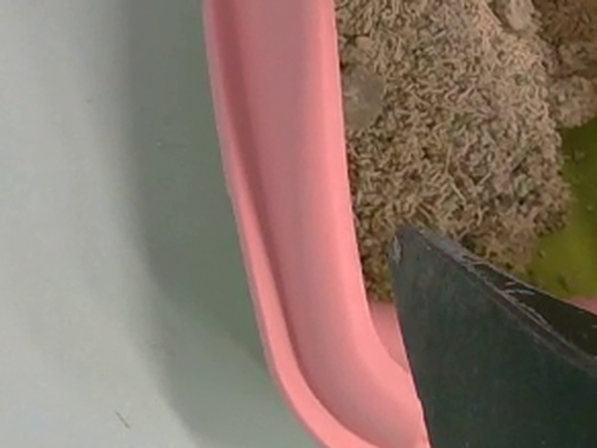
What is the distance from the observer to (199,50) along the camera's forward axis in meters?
0.45

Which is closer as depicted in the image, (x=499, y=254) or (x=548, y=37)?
(x=499, y=254)

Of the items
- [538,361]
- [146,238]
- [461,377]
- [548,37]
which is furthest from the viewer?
[548,37]

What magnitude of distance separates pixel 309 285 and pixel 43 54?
0.696 feet

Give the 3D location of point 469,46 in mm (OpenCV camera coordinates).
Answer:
(94, -100, 461)

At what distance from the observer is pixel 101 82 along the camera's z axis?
43.1cm

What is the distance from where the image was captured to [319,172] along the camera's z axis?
1.050 feet

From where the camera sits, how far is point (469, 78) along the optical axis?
459 mm

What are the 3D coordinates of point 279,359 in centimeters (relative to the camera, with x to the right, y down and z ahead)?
(-0.9, 5.4, 33.5)

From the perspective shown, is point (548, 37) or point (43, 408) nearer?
point (43, 408)

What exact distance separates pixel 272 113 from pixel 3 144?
0.529 feet

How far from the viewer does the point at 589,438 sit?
8.8 centimetres

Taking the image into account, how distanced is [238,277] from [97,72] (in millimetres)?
138

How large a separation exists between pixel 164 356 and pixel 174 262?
0.05 m

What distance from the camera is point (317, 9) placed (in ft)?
1.04

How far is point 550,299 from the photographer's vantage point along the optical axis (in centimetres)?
11.3

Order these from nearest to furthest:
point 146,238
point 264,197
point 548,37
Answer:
point 264,197
point 146,238
point 548,37

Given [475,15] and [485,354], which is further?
[475,15]

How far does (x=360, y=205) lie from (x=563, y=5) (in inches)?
7.48

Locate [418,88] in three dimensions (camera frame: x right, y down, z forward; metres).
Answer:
(0.064, -0.075, 0.450)

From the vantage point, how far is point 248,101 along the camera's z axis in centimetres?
35.3

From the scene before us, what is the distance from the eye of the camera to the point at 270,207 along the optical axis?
342 millimetres
